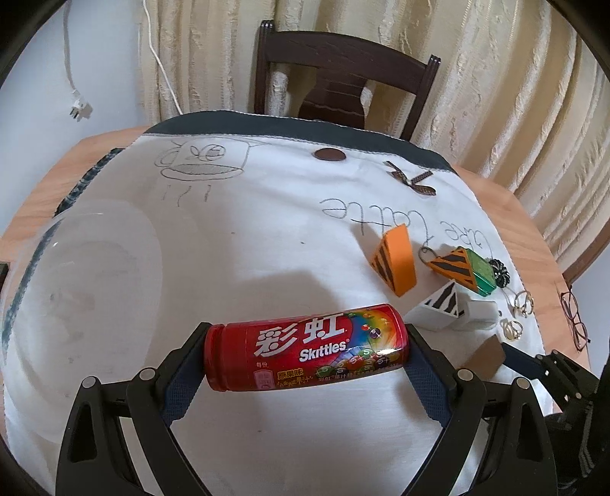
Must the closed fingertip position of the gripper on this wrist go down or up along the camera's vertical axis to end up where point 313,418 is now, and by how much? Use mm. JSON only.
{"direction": "down", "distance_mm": 68}

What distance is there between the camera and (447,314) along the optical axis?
6.10 inches

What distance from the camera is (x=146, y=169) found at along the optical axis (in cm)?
24.7

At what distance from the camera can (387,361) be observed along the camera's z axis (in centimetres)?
9.1

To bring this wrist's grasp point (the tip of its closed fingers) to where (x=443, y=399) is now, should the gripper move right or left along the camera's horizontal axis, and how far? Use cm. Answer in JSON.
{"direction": "right", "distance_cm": 4.7}

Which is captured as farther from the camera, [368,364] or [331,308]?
[331,308]

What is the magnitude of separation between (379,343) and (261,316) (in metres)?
0.096

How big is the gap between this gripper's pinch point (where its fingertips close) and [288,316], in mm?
41

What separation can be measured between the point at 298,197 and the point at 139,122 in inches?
29.49

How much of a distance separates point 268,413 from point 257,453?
0.097ft

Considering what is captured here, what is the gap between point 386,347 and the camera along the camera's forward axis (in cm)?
9.2

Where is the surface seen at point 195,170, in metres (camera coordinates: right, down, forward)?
(-0.138, -0.111, 0.256)

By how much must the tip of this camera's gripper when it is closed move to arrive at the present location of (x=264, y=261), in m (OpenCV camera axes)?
(-0.034, -0.033, 0.064)

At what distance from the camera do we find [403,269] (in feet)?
0.631

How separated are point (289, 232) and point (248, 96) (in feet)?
1.604

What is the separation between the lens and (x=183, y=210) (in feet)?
0.705

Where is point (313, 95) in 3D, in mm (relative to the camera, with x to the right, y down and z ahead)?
(18, -372, 441)

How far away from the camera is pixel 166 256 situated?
0.181 m

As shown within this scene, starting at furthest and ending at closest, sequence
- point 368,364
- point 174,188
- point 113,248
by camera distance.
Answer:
1. point 174,188
2. point 113,248
3. point 368,364

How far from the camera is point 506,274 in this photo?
0.733 ft

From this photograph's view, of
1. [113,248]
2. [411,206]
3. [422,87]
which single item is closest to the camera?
[113,248]

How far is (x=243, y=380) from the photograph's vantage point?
8.7cm

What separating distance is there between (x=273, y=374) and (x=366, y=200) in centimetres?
22.9

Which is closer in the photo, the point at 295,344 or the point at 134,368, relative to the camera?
the point at 295,344

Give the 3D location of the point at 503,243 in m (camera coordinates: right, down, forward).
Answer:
(0.328, -0.027, 0.287)

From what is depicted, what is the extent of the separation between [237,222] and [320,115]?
404 millimetres

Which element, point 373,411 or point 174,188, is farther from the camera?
point 174,188
